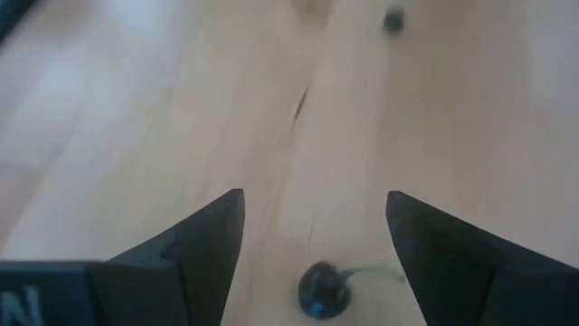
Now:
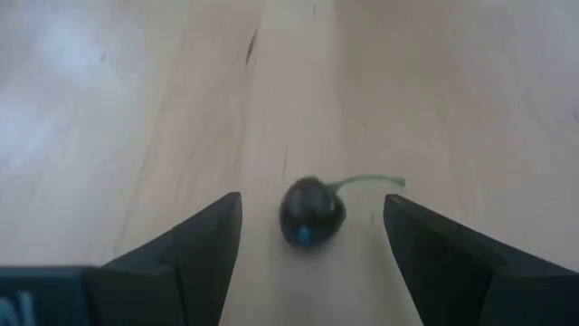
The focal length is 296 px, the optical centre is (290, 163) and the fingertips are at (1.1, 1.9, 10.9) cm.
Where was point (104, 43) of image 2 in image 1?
[174, 71]
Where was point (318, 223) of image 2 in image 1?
[330, 301]
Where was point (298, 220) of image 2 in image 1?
[313, 298]
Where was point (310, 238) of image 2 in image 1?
[319, 314]
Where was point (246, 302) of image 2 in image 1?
out of view
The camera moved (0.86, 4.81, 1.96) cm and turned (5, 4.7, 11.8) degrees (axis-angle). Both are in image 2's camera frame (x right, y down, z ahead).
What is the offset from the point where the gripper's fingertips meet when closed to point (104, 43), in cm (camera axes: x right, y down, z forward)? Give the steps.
Match in image 1: (174, 71)
Lens distortion: small
Without the rotation = (174, 71) rotated by (-5, -4.7, -11.8) degrees = (133, 124)
Parallax in y = 124 - 43 = 81 px
Pixels from centre = 124 - 163 = -39 px
Depth = (focal length * move down - pixels from centre * move ahead) / parallax = (296 * 4.81 - (-39) * 1.96) / 81 = (1423.76 - (-76.44)) / 81 = 1500.2 / 81 = 18.5 cm
Right of the camera ~ -11.8 cm
Down from the camera ~ -7.6 cm
From the fingertips = (right, down, depth) - fingertips = (-11.8, -7.6, 18.5) - (1.1, 1.9, 10.9) = (-12.9, -9.5, 7.6) cm
Between the fingers? no
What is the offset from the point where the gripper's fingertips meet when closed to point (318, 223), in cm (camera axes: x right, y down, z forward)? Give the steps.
Match in image 1: (330, 301)
Lens distortion: small
Without the rotation = (330, 301) rotated by (-5, -4.7, -11.8) degrees = (338, 323)
Parallax in y = 323 - 223 = 100 px
Pixels from centre = 323 - 163 = 160 px
Depth = (focal length * move down - pixels from centre * move ahead) / parallax = (296 * 4.81 - 160 * 1.96) / 100 = (1423.76 - 313.6) / 100 = 1110.16 / 100 = 11.1 cm
Right of the camera = (x - centre x) * depth / focal length = (318 - 290) * 11.1 / 296 = 1.1 cm
Down from the camera = (y - centre y) * depth / focal length = (223 - 163) * 11.1 / 296 = 2.2 cm
From the fingertips = (right, down, depth) - fingertips = (1.1, 2.2, 11.1) - (1.1, 1.9, 10.9) = (0.0, 0.3, 0.2) cm
Between the fingers? yes
